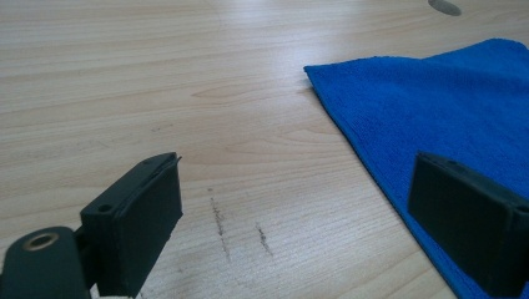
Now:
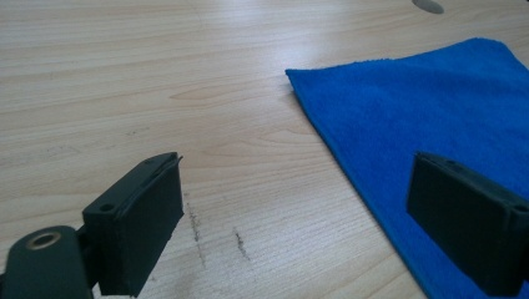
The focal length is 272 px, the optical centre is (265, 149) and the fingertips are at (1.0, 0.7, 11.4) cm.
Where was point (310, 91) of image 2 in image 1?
[329, 86]
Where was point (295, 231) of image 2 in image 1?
[316, 228]
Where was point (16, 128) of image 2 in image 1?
[48, 123]
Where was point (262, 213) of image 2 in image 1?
[284, 210]
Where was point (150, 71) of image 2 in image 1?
[172, 70]
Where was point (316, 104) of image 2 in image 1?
[335, 98]
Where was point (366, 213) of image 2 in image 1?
[388, 212]
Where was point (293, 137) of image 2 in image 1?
[313, 137]
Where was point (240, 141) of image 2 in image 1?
[261, 139]
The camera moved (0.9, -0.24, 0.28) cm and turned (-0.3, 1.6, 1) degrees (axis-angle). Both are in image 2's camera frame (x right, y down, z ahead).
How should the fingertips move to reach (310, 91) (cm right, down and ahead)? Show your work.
Match in image 1: (329, 86)
Lens distortion: small
With the camera's turn undone = (329, 86) rotated by (0.3, -1.6, -1) degrees = (320, 84)
Shift in x = 320 - 310 = 10 px
Pixels from centre = 320 - 265 = 55 px
Depth = (focal length * move right - pixels from centre * move ahead) / shift = (272 * 0.9 - 55 * 0.28) / 10 = (244.8 - 15.4) / 10 = 229.4 / 10 = 22.9 cm
Right of the camera = (x - centre x) * depth / focal length = (310 - 265) * 22.9 / 272 = 3.8 cm
Down from the camera = (y - centre y) * depth / focal length = (91 - 149) * 22.9 / 272 = -4.9 cm
Offset = (right, down, depth) - fingertips = (3.8, -4.9, 22.9) - (1.0, 0.7, 11.4) = (2.8, -5.6, 11.5) cm
If I closed now, would that point be between the fingertips? no
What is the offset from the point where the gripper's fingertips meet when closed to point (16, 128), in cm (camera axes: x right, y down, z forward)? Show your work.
Match in image 1: (48, 123)
Lens distortion: small
With the camera's turn undone = (48, 123) rotated by (0.3, -1.6, -1) degrees = (35, 125)
Shift in x = 35 - 16 = 19 px
Pixels from centre = 35 - 265 = -230 px
Depth = (focal length * move right - pixels from centre * move ahead) / shift = (272 * 0.9 - (-230) * 0.28) / 19 = (244.8 - (-64.4)) / 19 = 309.2 / 19 = 16.3 cm
Right of the camera ~ -15.1 cm
Down from the camera ~ -1.3 cm
Offset = (right, down, depth) - fingertips = (-15.1, -1.3, 16.3) - (1.0, 0.7, 11.4) = (-16.1, -2.0, 4.9) cm
If I closed now, would that point be between the fingertips? no
